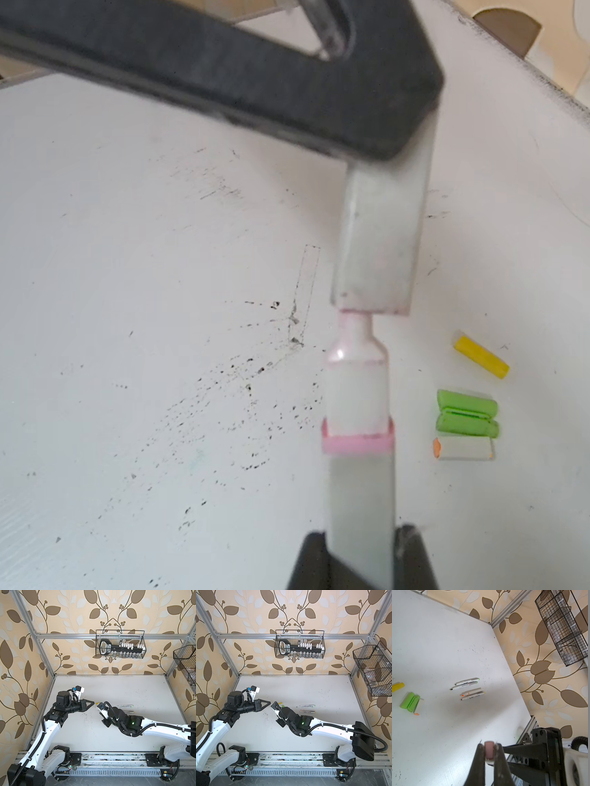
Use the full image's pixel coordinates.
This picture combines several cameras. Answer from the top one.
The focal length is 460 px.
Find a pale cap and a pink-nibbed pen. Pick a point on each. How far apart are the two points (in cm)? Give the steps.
Pale cap: pixel (380, 237), depth ≈ 7.6 cm
Pink-nibbed pen: pixel (357, 487), depth ≈ 7.9 cm
Offset in the image plane ≈ 4.0 cm
Depth offset = 7.9 - 7.6 = 0.3 cm
Total distance = √(offset in the image plane² + depth offset²) = √(4.0² + 0.3²) = 4.0 cm
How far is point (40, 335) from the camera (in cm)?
30.5
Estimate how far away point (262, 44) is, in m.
0.06
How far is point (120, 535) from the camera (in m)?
0.26
